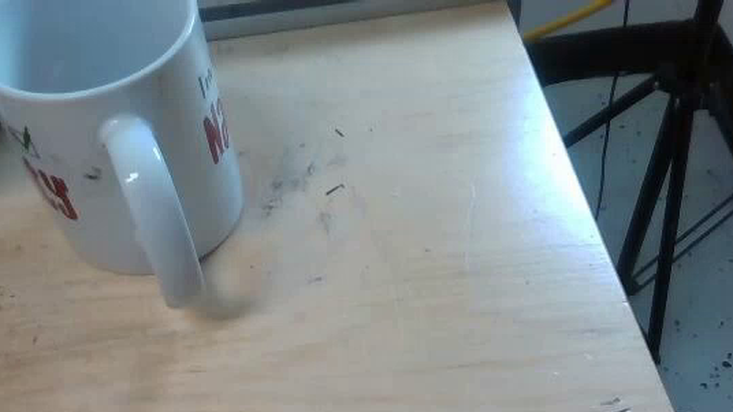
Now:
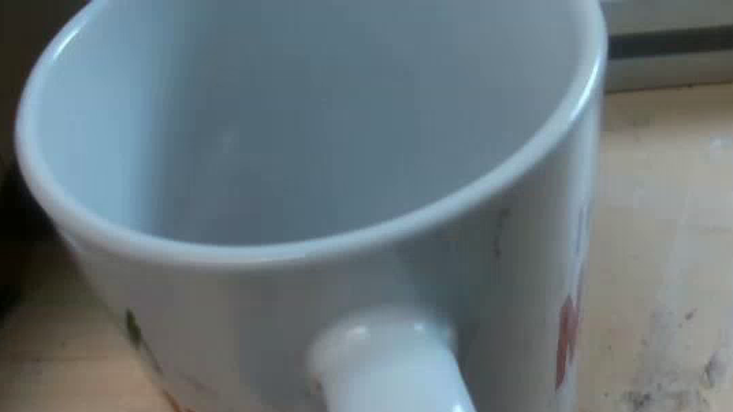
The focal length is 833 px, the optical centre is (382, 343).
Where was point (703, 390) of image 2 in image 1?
[306, 177]
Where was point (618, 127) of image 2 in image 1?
[271, 53]
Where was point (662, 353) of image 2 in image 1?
[288, 163]
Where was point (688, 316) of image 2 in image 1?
[301, 146]
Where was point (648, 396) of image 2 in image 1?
[281, 183]
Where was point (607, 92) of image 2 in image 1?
[266, 33]
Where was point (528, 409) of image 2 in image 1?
[202, 171]
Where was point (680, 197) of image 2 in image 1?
[301, 88]
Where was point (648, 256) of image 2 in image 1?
[284, 119]
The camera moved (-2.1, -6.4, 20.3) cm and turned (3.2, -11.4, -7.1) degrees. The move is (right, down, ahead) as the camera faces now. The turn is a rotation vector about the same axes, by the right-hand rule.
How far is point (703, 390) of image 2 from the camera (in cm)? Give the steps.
Match in image 1: (306, 177)
Lens distortion: small
Without the rotation = (306, 177) rotated by (-3.2, 11.4, 7.1) degrees = (490, 227)
Parallax in x = 490 - 703 = -213 px
Pixels from centre = 490 - 382 = 108 px
Depth = (focal length * move right - pixels from centre * move ahead) / parallax = (833 * (-2.1) - 108 * 20.3) / (-213) = (-1749.3 - 2192.4) / (-213) = -3941.7 / (-213) = 18.5 cm
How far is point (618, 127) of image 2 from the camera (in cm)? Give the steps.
Match in image 1: (271, 53)
Lens distortion: small
Without the rotation = (271, 53) rotated by (-3.2, 11.4, 7.1) degrees = (471, 104)
Parallax in x = 471 - 618 = -147 px
Pixels from centre = 471 - 382 = 89 px
Depth = (focal length * move right - pixels from centre * move ahead) / parallax = (833 * (-2.1) - 89 * 20.3) / (-147) = (-1749.3 - 1806.7) / (-147) = -3556 / (-147) = 24.2 cm
